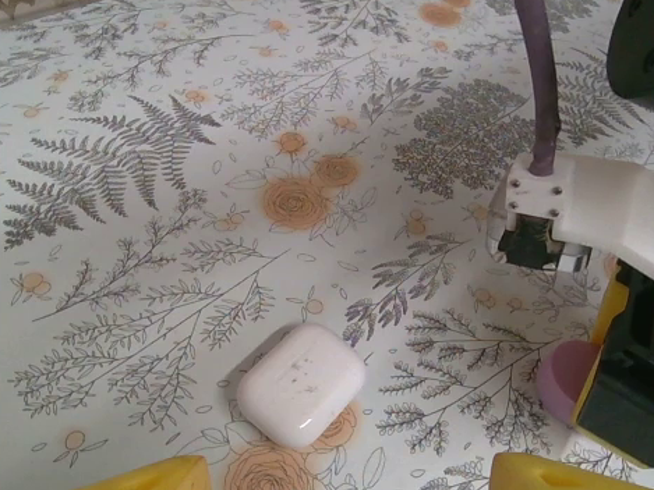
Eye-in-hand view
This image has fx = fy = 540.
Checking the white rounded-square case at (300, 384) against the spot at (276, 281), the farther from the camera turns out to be the spot at (276, 281).
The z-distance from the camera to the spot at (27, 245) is 30.2 centimeters.
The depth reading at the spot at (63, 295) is 28.5 centimeters.
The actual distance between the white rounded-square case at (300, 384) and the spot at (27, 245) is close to 17.5 centimeters.
